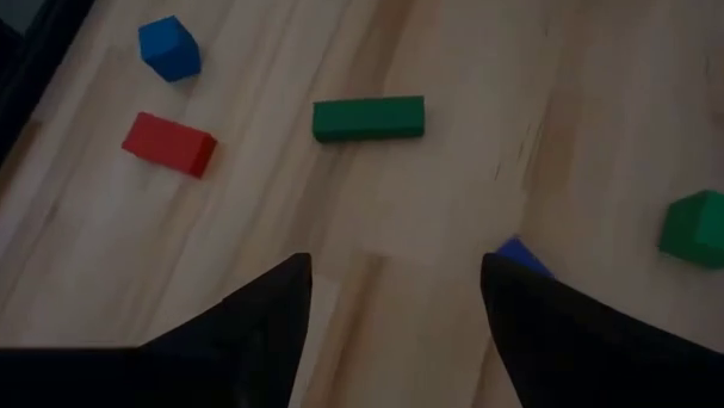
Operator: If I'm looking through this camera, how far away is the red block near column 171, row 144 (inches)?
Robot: 10.6in.
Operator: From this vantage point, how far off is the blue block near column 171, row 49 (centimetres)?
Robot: 27.3cm.
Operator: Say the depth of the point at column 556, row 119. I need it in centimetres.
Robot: 24.6cm.
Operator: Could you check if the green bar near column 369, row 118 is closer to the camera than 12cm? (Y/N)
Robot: N.
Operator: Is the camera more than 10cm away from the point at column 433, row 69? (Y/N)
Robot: Y.
